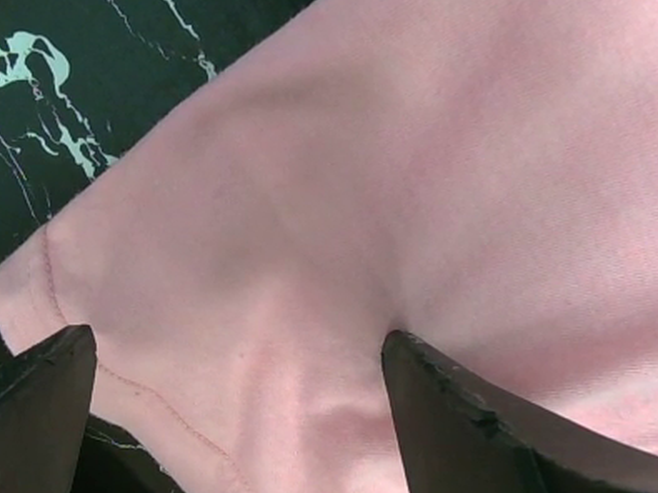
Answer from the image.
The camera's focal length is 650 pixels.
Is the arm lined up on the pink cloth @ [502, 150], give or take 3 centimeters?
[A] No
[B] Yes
A

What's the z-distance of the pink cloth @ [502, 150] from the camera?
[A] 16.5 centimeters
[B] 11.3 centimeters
B

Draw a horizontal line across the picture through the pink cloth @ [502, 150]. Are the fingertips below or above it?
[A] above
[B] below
B

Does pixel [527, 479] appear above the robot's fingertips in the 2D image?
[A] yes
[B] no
B

